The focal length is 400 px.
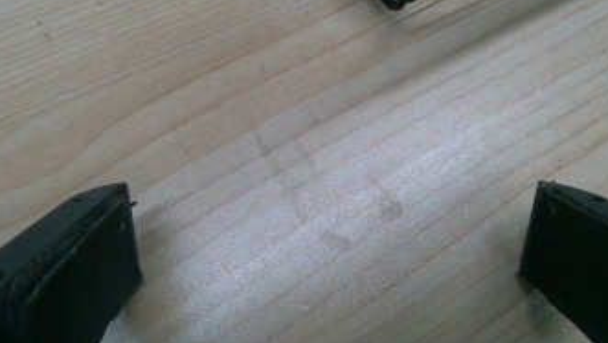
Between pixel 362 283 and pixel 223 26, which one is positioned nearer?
pixel 362 283

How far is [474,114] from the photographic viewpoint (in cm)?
11.4

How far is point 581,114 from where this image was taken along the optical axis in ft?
0.379

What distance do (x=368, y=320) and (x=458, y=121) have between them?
2.34 inches

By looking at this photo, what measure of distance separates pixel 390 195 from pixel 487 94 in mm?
43

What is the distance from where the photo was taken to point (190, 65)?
11.7 cm

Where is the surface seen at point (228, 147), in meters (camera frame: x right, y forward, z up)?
(-0.021, 0.108, 0.006)

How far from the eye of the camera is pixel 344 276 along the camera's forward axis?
3.81 inches

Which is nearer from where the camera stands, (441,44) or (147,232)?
(147,232)

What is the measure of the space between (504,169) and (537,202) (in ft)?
0.091

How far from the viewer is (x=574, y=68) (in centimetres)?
12.1

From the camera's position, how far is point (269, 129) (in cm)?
11.0

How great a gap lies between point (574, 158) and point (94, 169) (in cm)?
12.9

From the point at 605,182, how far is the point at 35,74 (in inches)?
6.42

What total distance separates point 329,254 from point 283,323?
0.065 ft

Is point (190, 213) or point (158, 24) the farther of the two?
point (158, 24)

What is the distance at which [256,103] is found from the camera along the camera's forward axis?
0.372 feet

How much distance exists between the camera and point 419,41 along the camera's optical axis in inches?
4.83

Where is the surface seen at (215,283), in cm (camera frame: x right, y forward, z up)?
(-2.1, 9.5, -2.7)

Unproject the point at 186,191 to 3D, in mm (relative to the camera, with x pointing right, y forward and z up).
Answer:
(-31, 103, -5)

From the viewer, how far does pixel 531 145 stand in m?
0.111
